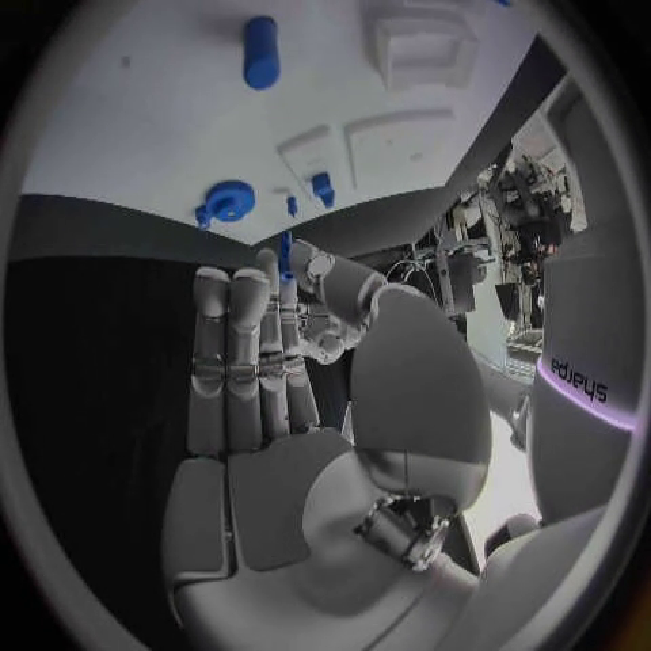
Comparing point column 189, row 153 and point column 448, row 155, the smaller distance from the camera belongs to point column 189, row 153.
The picture puts point column 465, row 183 at a depth of 23 centimeters.
From point column 465, row 183 to point column 274, row 193 it is 33 centimeters.
Of the pair point column 274, row 193 and point column 275, row 208, the one farther out is point column 275, row 208.
Measured point to point, point column 233, row 259 and point column 275, row 208 are 23 centimeters apart.
The distance of point column 189, row 153 from point column 448, row 155 is about 30 centimeters.
Looking through the camera, point column 233, row 259 is about 43 centimeters away.
The picture puts point column 190, row 227 at a depth of 22 centimeters.
